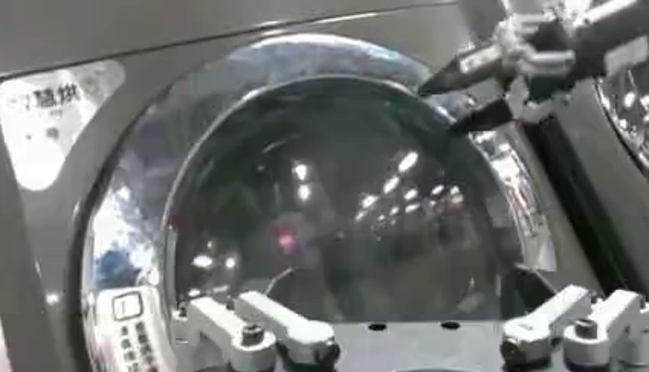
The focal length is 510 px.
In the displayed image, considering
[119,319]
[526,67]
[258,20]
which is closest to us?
[526,67]

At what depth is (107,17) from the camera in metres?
0.60

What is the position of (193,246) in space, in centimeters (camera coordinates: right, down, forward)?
(-13.8, 6.4, 56.4)

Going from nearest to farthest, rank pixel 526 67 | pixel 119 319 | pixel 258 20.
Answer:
pixel 526 67, pixel 119 319, pixel 258 20

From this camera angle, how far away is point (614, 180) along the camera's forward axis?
0.72 meters

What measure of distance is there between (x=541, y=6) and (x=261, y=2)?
48.5 cm

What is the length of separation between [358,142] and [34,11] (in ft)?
1.27

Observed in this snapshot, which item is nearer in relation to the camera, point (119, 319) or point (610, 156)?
point (119, 319)

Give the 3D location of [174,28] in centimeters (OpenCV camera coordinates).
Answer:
(-17.6, -18.9, 61.5)

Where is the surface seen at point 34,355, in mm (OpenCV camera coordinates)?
(-264, 156, 504)

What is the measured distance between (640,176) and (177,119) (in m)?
0.67

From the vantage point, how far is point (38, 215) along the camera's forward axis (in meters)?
0.53

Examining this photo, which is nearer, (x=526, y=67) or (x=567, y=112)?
(x=526, y=67)

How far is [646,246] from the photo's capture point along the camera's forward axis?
69.4 centimetres

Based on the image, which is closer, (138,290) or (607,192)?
(138,290)

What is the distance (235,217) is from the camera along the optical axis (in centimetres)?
59.0

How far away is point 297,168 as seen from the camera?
24.17 inches

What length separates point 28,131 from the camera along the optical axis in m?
0.55

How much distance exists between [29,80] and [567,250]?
2.271 ft

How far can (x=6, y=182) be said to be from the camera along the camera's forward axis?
535mm

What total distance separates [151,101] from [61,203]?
135mm

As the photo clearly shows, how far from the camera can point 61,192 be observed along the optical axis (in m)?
0.54

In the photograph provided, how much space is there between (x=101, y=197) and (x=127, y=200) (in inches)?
0.94
